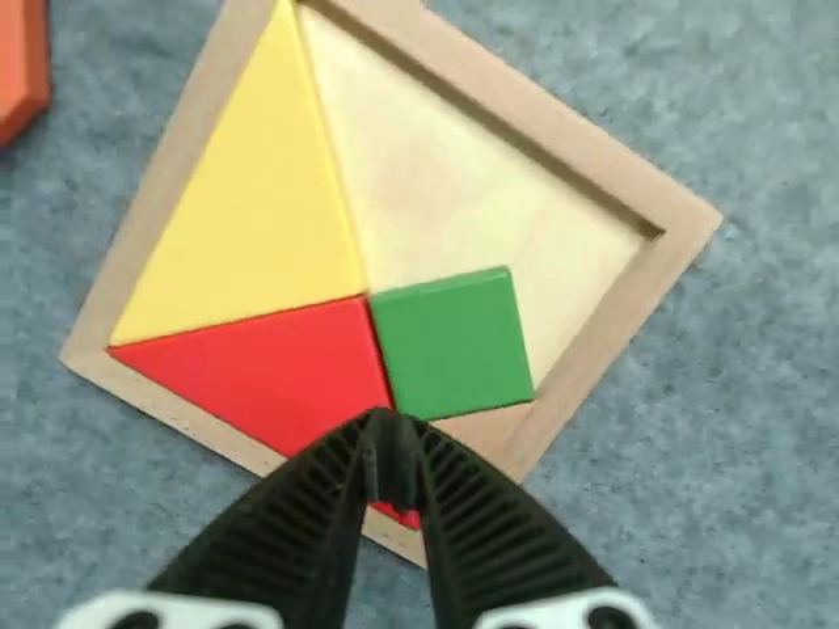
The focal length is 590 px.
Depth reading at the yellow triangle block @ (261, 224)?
0.141 m
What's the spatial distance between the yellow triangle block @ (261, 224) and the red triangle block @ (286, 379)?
0.040 m
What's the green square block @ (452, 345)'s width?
0.035 m
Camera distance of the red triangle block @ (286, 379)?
0.152 m
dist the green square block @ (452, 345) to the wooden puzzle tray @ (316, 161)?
0.055 m
